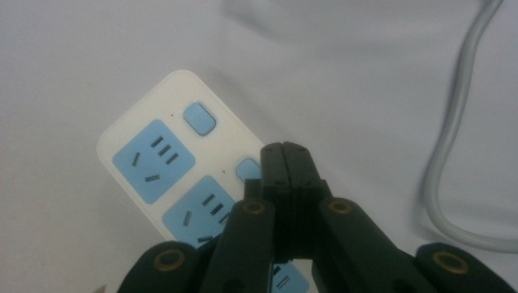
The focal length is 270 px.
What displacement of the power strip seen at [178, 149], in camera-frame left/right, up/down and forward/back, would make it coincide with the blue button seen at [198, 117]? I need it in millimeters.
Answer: Right: 10 mm, then up: 17 mm, then forward: 1 mm.
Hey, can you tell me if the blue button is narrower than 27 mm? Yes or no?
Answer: Yes.
